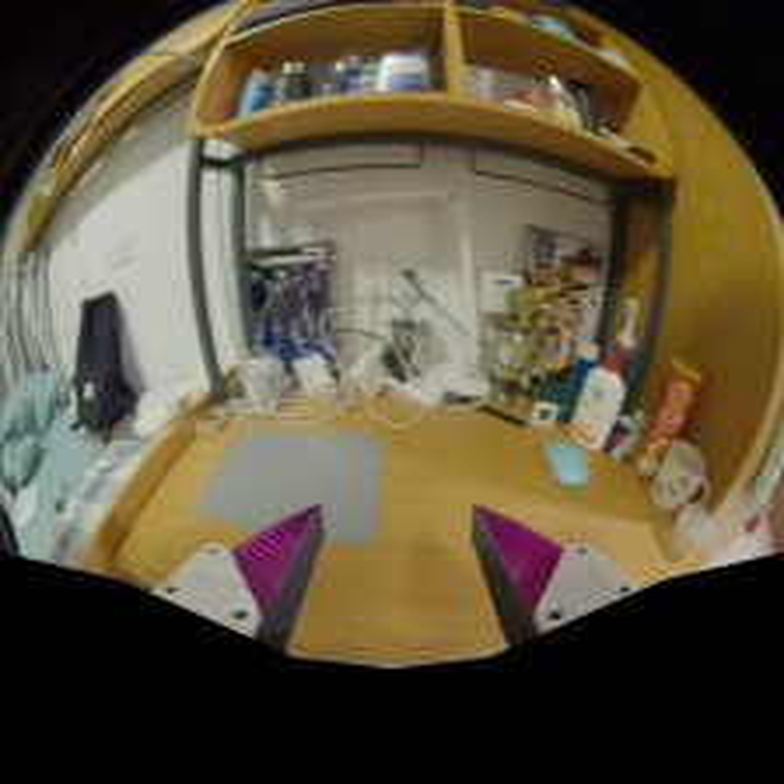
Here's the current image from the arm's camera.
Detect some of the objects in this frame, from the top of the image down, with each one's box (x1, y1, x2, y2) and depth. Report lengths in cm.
- white lotion bottle: [570, 343, 626, 452], 42.2 cm
- white charger: [294, 354, 336, 399], 61.2 cm
- gray mouse pad: [196, 430, 382, 542], 42.4 cm
- light blue computer mouse: [546, 441, 588, 486], 40.2 cm

